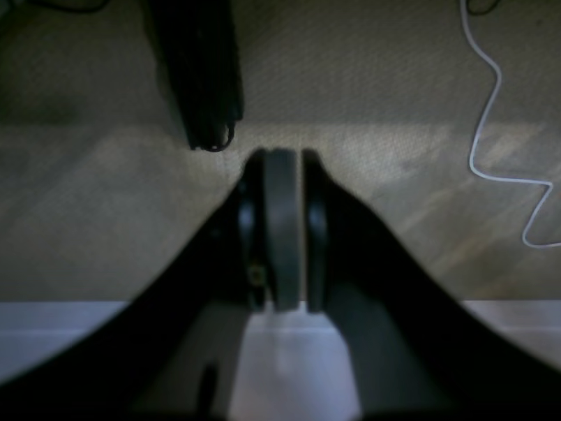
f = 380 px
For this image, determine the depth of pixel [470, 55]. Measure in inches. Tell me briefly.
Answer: Depth: 22.7 inches.
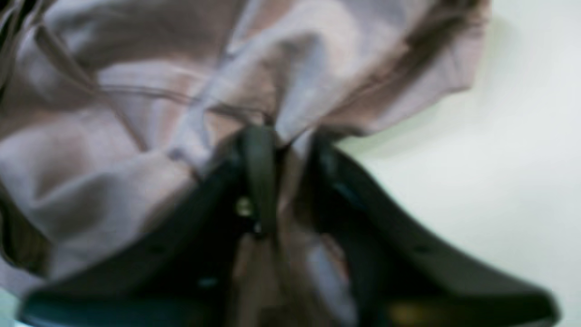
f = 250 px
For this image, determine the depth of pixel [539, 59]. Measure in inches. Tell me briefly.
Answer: Depth: 4.2 inches.
